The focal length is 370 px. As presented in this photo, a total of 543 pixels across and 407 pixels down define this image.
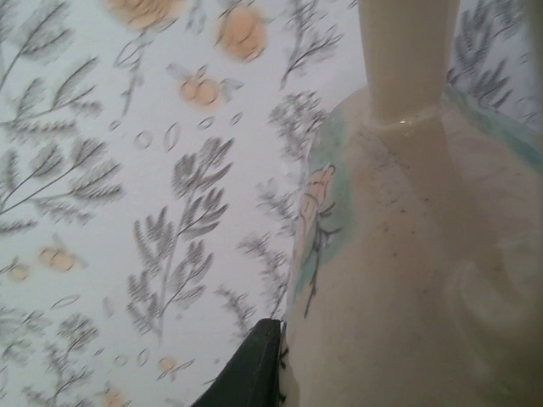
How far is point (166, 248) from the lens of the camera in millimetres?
169

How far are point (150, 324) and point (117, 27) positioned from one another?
0.132m

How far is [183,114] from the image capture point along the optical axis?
14.8cm

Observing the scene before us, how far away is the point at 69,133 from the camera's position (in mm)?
149

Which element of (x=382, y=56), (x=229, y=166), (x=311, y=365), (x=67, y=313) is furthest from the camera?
(x=67, y=313)

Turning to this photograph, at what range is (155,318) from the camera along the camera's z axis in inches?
7.21

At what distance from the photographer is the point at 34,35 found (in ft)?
0.446

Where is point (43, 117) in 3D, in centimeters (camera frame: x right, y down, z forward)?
(-8.7, -3.3, 14.7)

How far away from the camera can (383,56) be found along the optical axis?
0.444 ft

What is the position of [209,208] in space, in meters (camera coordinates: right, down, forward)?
(-0.027, 0.002, 0.163)

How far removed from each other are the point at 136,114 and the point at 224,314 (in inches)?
4.01

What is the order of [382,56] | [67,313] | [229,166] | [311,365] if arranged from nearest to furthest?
[311,365]
[382,56]
[229,166]
[67,313]

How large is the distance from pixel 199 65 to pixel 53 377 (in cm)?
17.3

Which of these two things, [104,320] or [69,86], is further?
[104,320]

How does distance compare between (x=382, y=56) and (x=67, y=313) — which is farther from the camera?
(x=67, y=313)

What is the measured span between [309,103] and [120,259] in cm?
10.9

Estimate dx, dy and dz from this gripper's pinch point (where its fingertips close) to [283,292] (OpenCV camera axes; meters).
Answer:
(-0.003, 0.010, 0.086)

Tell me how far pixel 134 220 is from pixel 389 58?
0.125 metres

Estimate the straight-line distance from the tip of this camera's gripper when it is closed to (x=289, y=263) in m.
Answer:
0.080

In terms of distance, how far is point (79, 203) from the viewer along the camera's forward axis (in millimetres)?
160

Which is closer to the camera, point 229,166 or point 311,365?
point 311,365

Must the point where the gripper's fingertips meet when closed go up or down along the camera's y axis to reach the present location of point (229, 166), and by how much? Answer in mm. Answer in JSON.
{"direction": "up", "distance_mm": 50}

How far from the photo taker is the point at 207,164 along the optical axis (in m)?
0.155

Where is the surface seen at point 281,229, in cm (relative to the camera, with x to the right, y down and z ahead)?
(0.5, 1.2, 16.8)

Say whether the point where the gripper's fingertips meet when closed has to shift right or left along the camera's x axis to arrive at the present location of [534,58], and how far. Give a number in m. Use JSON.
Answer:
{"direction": "right", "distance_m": 0.100}

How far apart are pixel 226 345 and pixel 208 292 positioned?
0.112 ft

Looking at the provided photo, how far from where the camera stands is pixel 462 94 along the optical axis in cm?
14.6
